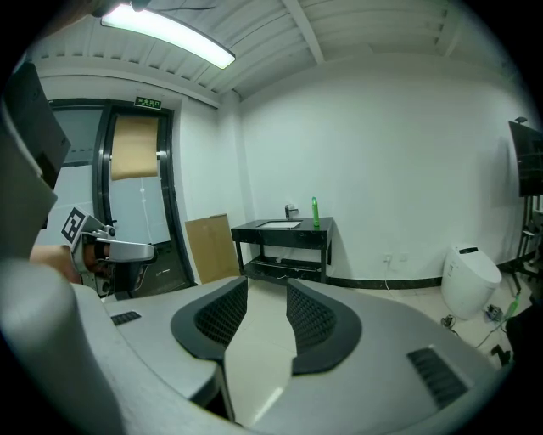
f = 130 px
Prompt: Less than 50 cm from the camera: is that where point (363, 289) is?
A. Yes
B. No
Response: B.

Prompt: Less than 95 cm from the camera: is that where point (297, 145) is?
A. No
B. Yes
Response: A.

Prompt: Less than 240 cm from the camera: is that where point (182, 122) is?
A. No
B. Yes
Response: B.

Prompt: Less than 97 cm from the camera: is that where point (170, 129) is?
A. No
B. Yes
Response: A.

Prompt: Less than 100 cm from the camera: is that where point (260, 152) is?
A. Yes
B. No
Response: B.

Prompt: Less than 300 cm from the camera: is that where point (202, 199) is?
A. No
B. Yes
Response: B.

